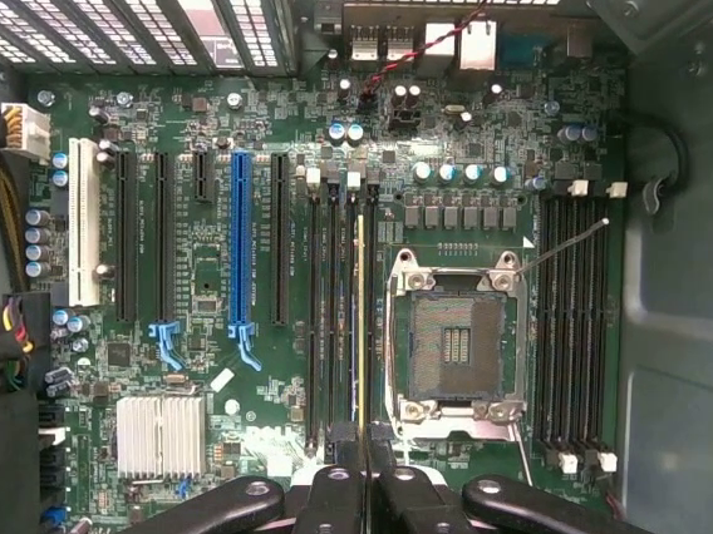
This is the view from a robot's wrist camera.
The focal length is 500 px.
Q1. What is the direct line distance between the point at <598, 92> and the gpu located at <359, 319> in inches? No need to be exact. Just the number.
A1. 7

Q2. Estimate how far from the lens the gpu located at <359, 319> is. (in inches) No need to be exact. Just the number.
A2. 10

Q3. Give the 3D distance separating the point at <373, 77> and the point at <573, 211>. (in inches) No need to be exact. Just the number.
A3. 5

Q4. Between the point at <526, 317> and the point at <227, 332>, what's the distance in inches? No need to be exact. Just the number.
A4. 6

